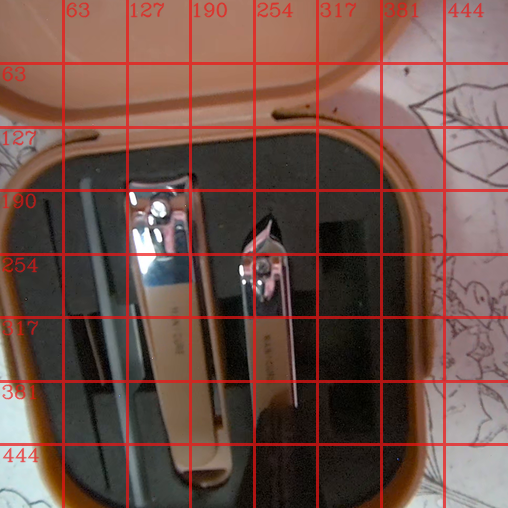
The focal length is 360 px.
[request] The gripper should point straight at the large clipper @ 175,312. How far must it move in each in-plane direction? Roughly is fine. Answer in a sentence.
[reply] Before approaching the large clipper @ 175,312, the arm must first move 1 inch left and 1 inch up.
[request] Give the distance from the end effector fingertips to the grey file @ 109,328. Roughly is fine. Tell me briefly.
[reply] The grey file @ 109,328 lies roughly 2 inches from the fingertips.
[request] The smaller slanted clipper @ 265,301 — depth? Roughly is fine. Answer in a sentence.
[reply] The distance between the lens and the smaller slanted clipper @ 265,301 is 4 inches.
